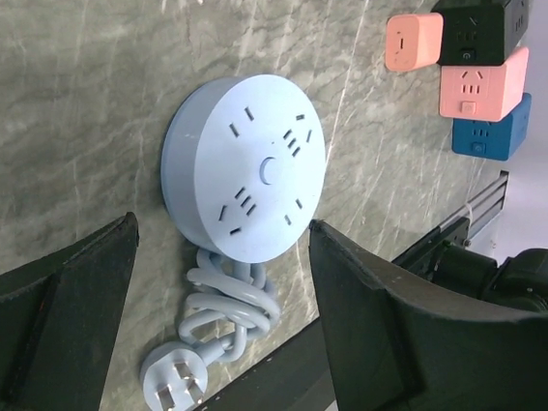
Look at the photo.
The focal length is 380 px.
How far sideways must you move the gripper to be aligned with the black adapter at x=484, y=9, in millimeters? Right 210 mm.
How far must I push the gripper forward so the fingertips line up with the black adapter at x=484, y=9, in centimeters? Approx. 23.2 cm.
